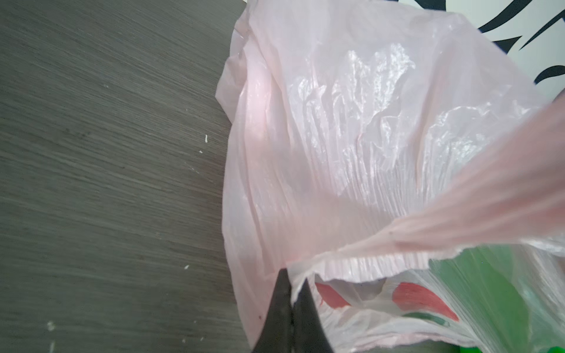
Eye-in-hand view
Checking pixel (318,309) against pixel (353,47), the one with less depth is pixel (318,309).
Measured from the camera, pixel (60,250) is 12.4 cm away.
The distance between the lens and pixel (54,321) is 11.0 cm.
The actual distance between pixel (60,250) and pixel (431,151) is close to 23.3 cm.
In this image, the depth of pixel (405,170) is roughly 11.0 cm.
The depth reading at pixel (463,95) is 11.7 cm.
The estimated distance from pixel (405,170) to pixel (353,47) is 7.3 cm.
